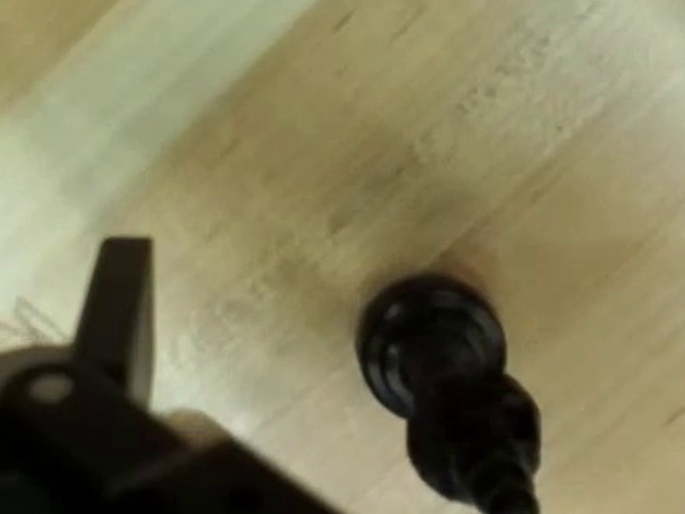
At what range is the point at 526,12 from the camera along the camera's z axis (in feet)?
0.660

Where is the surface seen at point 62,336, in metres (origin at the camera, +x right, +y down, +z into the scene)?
(-0.056, 0.016, 0.213)

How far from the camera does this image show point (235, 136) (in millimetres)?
204

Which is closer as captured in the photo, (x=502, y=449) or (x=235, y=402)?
(x=502, y=449)

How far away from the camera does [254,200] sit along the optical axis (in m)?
0.207

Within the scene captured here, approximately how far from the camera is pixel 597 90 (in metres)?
0.206

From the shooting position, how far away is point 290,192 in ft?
0.680

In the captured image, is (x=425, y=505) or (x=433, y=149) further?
(x=425, y=505)

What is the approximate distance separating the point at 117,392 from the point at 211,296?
3.82 inches

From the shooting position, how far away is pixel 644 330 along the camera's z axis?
0.721 feet

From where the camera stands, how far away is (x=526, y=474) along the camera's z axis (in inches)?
6.31

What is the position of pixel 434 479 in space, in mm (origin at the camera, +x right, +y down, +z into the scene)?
(14, 34, 171)

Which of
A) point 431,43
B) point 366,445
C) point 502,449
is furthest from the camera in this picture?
point 366,445

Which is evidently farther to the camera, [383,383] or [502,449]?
[383,383]

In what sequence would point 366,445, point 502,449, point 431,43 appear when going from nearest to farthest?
point 502,449 → point 431,43 → point 366,445

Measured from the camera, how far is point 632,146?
8.25 inches

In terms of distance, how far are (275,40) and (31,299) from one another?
7.0 centimetres

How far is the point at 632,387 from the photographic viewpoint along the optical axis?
223 millimetres

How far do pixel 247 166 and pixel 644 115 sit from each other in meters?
0.076

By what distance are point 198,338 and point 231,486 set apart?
0.404 ft

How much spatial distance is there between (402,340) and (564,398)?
0.039 m

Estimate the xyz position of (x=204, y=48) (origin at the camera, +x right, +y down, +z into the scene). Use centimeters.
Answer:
(-2.6, -3.9, 19.9)
